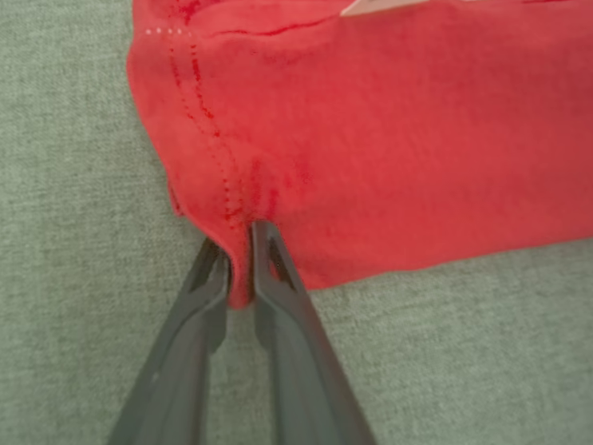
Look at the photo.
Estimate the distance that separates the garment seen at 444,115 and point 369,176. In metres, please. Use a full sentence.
The straight-line distance between the garment seen at 444,115 and point 369,176 is 0.030 metres.

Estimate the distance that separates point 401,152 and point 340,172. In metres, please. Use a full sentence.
The straight-line distance between point 401,152 and point 340,172 is 0.019 metres.

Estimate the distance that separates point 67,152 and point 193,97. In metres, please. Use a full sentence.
The straight-line distance between point 67,152 and point 193,97 is 0.036 metres.

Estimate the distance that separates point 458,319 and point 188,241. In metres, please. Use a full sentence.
The straight-line distance between point 458,319 and point 188,241 is 0.070 metres.

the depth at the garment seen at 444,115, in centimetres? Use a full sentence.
The garment seen at 444,115 lies at roughly 11.4 centimetres from the camera.

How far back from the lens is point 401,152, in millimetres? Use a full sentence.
The range from the camera to point 401,152 is 110 millimetres.

